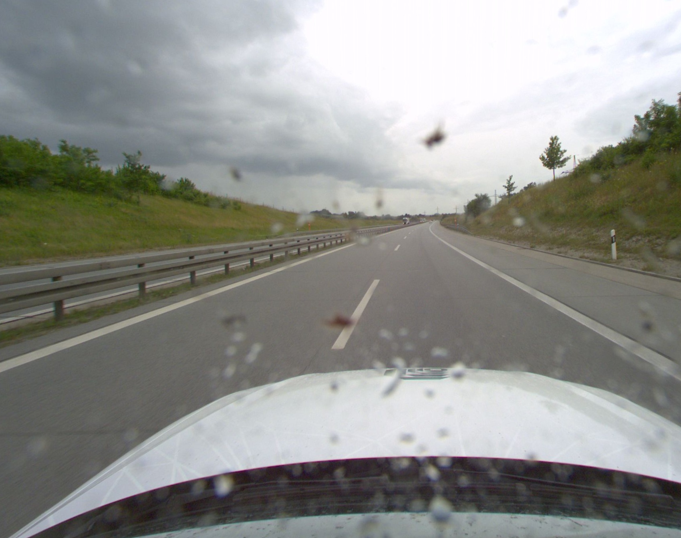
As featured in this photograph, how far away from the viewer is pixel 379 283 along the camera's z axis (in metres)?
10.2

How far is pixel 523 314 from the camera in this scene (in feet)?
19.8

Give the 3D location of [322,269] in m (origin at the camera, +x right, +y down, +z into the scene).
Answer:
(-0.47, -0.04, 13.95)

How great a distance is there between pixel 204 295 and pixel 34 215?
2729cm

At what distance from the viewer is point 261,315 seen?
7.08 m

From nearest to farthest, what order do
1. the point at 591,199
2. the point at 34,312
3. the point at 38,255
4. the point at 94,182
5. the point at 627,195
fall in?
the point at 34,312, the point at 627,195, the point at 591,199, the point at 38,255, the point at 94,182

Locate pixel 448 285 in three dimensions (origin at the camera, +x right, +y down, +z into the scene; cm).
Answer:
(269, 41, 924)

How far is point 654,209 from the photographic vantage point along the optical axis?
47.7ft

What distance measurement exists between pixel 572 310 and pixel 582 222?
17.8 m

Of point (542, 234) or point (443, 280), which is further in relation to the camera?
point (542, 234)

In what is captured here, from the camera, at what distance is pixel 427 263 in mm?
14371

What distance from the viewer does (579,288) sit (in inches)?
320

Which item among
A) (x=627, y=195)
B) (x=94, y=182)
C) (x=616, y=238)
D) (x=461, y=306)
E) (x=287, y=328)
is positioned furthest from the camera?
(x=94, y=182)

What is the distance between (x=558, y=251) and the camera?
16.4 m

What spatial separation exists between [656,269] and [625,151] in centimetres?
2596

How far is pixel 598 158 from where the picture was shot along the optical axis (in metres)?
32.3

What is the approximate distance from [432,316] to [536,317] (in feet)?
5.46

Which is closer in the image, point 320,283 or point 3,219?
point 320,283

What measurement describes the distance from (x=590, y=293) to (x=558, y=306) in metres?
1.60

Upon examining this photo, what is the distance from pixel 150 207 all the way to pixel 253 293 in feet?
137

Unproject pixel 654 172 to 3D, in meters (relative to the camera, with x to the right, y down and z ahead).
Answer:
(18.76, -5.54, 19.72)

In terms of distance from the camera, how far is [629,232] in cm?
1449
